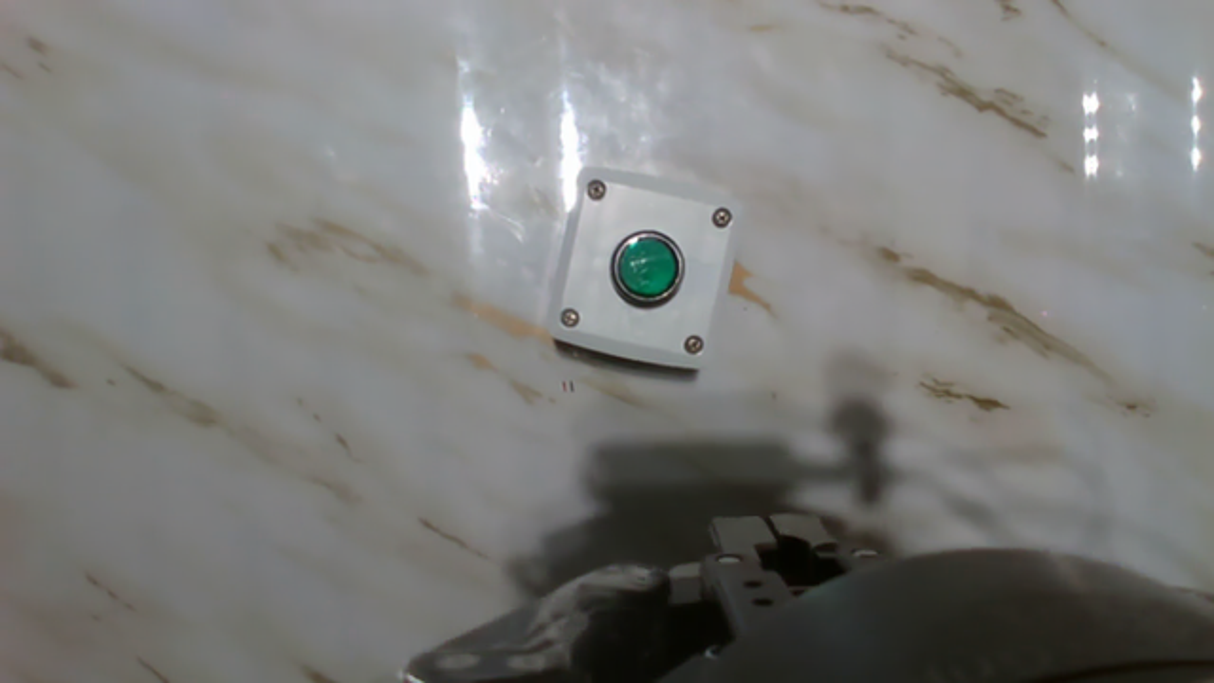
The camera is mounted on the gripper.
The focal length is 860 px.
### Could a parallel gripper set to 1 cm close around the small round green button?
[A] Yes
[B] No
[B]

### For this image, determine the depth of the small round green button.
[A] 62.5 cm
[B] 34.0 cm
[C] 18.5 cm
[B]

